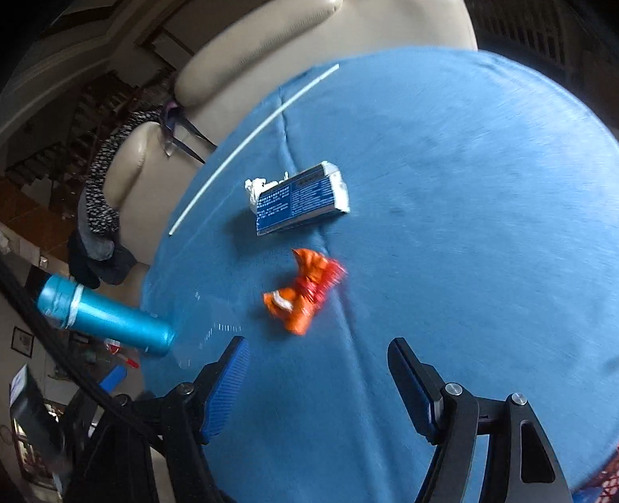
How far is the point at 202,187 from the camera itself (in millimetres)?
509

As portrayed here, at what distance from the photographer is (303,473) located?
5.42 inches

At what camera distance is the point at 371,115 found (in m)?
0.299

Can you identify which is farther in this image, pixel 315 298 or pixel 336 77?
pixel 336 77

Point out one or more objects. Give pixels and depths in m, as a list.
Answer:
- blue-and-white carton [301,203]: 0.226 m
- teal bottle [110,320]: 0.244 m
- thin white stick [244,144]: 0.484 m
- white crumpled tissue [255,189]: 0.272 m
- orange crumpled wrapper [309,296]: 0.194 m

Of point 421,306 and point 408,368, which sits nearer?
point 408,368

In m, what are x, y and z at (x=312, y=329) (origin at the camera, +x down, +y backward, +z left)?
(0.066, -0.201, -0.002)

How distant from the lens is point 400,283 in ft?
0.582

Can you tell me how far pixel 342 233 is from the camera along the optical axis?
230mm

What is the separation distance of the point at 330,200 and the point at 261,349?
15.4 cm

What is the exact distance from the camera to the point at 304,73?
1.693 ft

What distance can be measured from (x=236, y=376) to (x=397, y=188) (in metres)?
0.207

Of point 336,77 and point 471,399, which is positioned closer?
point 471,399

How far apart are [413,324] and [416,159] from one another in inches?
6.54

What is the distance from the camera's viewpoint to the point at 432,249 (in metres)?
0.175

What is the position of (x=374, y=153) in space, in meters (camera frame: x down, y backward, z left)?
(-0.113, -0.257, -0.073)

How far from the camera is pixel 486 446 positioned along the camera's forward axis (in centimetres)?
8.6

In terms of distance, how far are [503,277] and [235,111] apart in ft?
2.322
